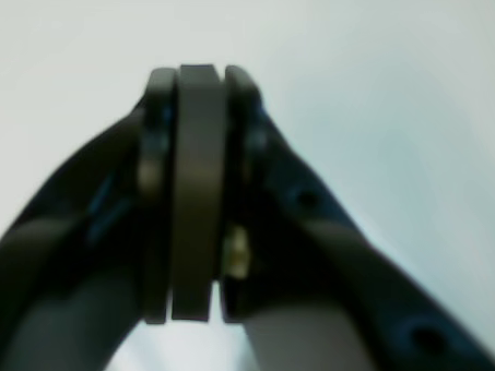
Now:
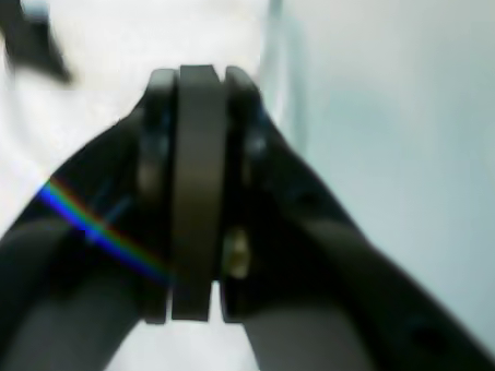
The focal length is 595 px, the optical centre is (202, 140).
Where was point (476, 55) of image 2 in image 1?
[333, 49]
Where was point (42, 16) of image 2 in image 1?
moved
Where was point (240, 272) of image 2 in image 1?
on the gripper
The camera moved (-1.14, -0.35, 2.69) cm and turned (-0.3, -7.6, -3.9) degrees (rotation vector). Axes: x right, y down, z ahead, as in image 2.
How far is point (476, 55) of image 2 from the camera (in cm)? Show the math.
Same point in image 1: (333, 49)
Lens distortion: small
Without the rotation = (333, 49) rotated by (0.3, 7.6, 3.9) degrees = (425, 54)
Shift in x = 425 - 476 = -51 px
Pixels from centre = 425 - 202 = 223 px
Depth = (focal length * move right - pixels from centre * move ahead) / shift = (595 * (-1.14) - 223 * 2.69) / (-51) = (-678.3 - 599.87) / (-51) = -1278.17 / (-51) = 25.1 cm
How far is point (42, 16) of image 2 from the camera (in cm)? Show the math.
Same point in image 1: it moved, so can't triangulate
Depth by eye ~ 21.1 cm
